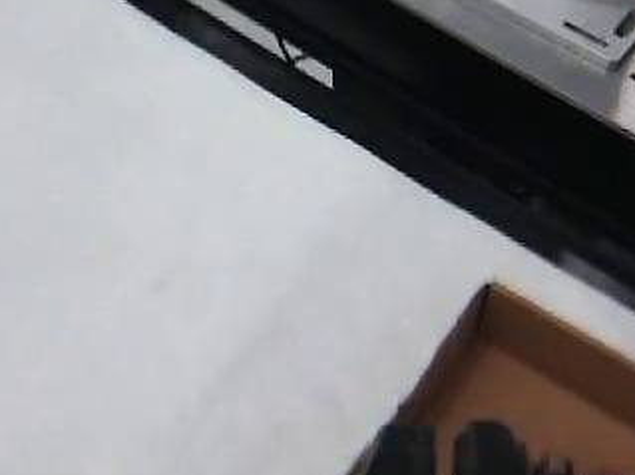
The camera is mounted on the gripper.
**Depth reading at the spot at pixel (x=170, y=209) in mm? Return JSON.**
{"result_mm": 549}

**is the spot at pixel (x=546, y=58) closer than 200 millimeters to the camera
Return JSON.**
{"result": false}

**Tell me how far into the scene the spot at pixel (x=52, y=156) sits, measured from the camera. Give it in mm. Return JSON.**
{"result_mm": 569}

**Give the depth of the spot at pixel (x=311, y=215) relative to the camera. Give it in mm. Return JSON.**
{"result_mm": 545}

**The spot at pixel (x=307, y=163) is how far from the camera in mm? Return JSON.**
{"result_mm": 564}

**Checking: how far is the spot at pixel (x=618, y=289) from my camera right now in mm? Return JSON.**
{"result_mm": 521}

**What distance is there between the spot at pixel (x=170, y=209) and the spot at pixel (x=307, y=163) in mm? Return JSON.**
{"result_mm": 80}

